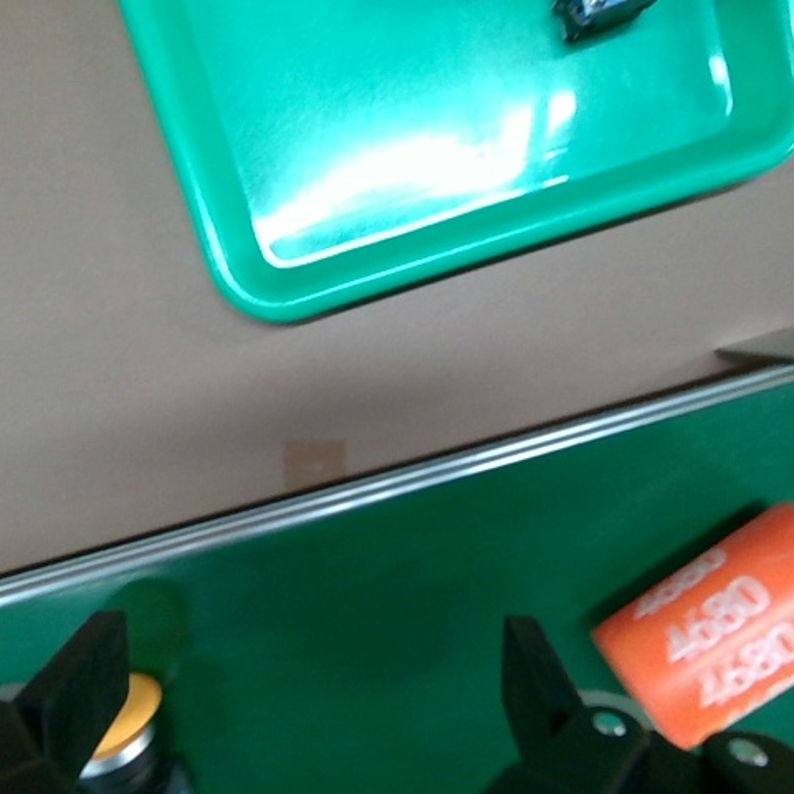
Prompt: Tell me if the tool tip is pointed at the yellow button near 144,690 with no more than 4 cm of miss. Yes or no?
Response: no

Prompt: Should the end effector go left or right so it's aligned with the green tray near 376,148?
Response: Right, no doubt.

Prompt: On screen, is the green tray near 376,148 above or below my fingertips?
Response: The green tray near 376,148 appears above the fingertips in the image.

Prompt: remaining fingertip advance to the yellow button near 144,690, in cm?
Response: 6.5 cm forward.

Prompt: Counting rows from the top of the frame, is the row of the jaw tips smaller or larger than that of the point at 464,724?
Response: The row number is smaller for the jaw tips.

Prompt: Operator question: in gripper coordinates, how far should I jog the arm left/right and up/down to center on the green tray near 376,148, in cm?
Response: You'd move 1.8 cm right and 15.4 cm up.

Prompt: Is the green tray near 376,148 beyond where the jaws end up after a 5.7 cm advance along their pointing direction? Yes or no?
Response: yes

